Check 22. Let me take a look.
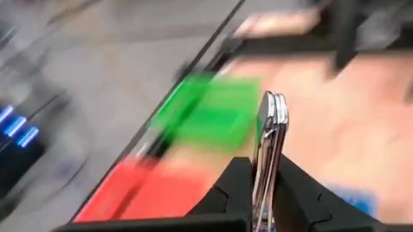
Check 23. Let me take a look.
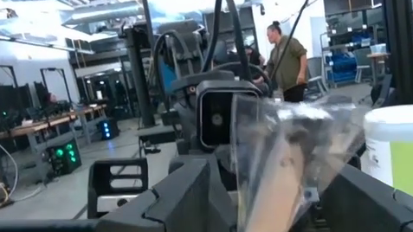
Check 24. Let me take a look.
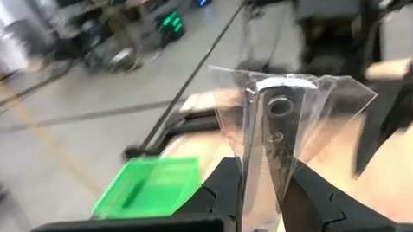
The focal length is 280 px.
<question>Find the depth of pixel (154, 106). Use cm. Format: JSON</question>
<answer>{"value_cm": 293}</answer>
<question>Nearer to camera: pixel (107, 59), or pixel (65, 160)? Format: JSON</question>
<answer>{"value": "pixel (65, 160)"}</answer>
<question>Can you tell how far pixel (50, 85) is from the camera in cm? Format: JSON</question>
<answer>{"value_cm": 513}</answer>
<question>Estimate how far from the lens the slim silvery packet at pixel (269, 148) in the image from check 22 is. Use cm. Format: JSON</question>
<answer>{"value_cm": 9}</answer>
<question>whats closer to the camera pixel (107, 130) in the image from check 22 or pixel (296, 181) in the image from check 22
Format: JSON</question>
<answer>{"value": "pixel (296, 181) in the image from check 22"}</answer>
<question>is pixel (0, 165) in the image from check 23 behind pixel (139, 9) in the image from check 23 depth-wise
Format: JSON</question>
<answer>{"value": false}</answer>
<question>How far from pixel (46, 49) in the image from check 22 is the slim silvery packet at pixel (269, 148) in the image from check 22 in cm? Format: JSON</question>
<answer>{"value_cm": 481}</answer>
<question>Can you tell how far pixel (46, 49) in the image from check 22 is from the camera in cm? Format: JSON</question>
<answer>{"value_cm": 421}</answer>
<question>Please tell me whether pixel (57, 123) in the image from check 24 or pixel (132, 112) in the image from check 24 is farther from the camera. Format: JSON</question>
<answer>{"value": "pixel (57, 123) in the image from check 24"}</answer>
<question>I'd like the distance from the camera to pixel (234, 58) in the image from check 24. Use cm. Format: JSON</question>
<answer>{"value_cm": 322}</answer>
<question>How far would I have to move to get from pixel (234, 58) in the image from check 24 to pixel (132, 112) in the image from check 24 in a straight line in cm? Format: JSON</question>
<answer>{"value_cm": 127}</answer>
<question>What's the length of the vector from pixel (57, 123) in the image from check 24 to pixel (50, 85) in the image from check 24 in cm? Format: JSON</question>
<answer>{"value_cm": 198}</answer>
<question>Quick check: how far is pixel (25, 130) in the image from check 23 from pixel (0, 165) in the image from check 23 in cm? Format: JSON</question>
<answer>{"value_cm": 55}</answer>
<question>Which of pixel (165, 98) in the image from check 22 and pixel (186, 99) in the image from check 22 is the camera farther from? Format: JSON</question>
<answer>{"value": "pixel (165, 98) in the image from check 22"}</answer>
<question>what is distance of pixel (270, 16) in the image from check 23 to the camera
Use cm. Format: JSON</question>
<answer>{"value_cm": 540}</answer>
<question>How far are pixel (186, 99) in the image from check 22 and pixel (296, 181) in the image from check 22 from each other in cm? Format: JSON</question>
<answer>{"value_cm": 43}</answer>
